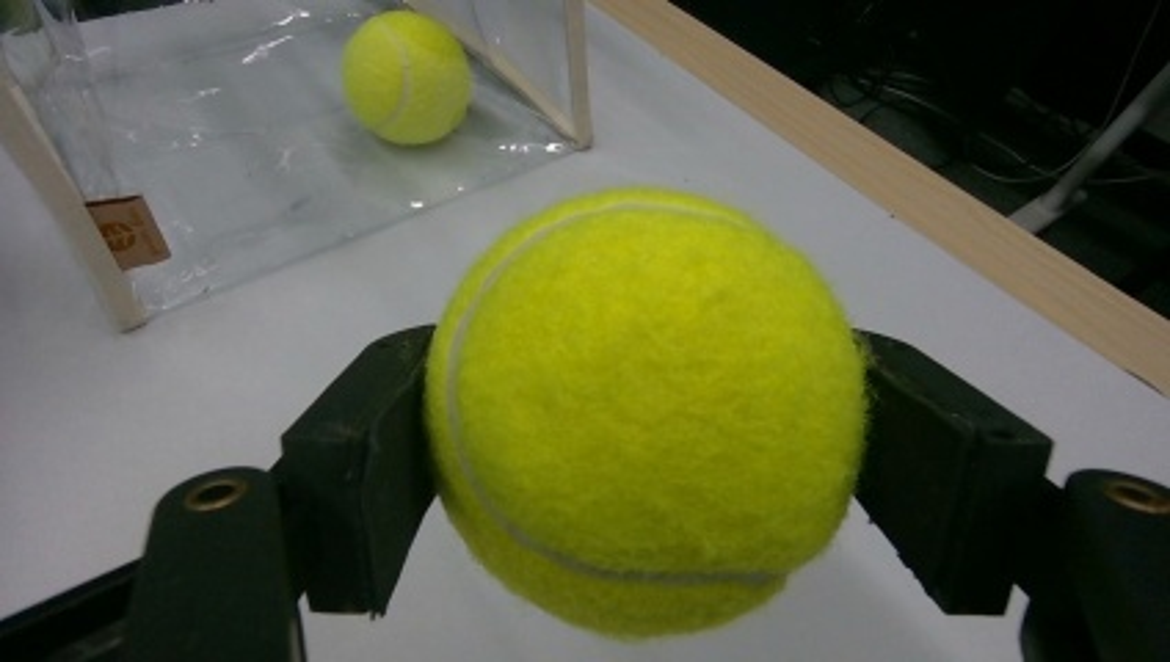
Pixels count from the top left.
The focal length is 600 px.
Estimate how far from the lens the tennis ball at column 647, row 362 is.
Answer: Approximately 0.070m
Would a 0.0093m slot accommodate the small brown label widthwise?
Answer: No
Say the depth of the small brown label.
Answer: Approximately 0.220m
